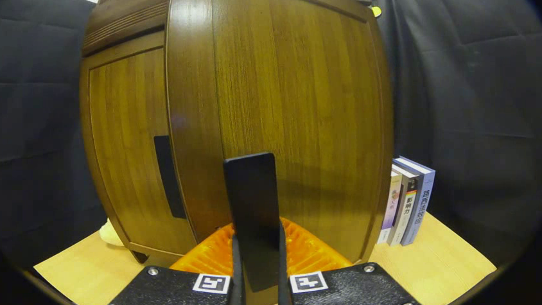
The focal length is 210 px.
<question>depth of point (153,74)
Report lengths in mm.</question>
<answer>Point (153,74) lies at roughly 266 millimeters from the camera.</answer>
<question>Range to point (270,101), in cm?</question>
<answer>Point (270,101) sits 17.0 centimeters from the camera.</answer>
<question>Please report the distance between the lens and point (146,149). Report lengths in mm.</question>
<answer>The range from the camera to point (146,149) is 300 millimeters.</answer>
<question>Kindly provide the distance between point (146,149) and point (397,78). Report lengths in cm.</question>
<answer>The distance of point (146,149) from point (397,78) is about 107.0 centimeters.</answer>
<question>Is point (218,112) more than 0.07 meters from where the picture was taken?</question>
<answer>Yes.</answer>
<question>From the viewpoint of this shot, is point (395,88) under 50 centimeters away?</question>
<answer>No.</answer>
